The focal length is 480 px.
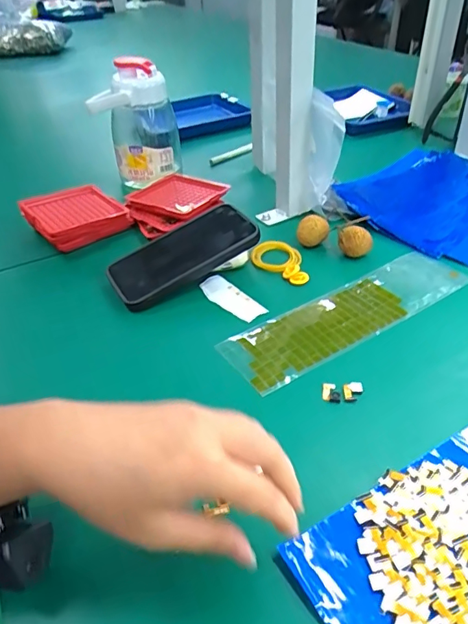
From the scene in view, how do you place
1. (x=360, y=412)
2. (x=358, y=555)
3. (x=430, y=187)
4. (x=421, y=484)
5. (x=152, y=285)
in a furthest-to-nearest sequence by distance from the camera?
(x=430, y=187) > (x=152, y=285) > (x=360, y=412) > (x=421, y=484) > (x=358, y=555)

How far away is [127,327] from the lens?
546mm

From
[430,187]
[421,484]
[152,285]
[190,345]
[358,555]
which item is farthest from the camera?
[430,187]

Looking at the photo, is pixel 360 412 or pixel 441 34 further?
pixel 441 34

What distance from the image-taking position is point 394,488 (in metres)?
0.32

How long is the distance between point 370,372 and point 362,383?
0.01 metres

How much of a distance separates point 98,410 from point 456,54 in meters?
0.82

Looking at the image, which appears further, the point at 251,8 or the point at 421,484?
the point at 251,8

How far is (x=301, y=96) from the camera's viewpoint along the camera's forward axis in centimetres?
53.3

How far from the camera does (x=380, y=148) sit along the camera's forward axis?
32.95 inches

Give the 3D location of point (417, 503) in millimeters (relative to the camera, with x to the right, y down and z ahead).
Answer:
(118, 123, 310)

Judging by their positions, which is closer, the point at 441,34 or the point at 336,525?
the point at 336,525

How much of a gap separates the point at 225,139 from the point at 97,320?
0.53 metres

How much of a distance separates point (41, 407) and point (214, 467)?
0.308ft

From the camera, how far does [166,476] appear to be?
8.57 inches

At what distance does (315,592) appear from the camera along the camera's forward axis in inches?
10.70

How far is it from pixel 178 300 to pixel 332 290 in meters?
0.16

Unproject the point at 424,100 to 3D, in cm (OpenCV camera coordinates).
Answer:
(31.8, -35.4, 80.5)

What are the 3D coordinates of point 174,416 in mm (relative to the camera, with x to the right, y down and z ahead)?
(-30, 52, 242)

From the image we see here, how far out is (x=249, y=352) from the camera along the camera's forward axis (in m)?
0.43

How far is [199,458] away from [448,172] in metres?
0.68

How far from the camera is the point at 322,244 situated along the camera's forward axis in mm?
556

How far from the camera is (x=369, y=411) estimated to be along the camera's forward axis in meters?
0.38
